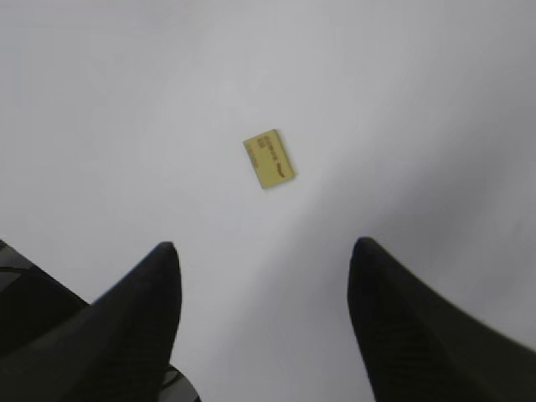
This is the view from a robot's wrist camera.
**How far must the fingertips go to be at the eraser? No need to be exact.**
126 millimetres

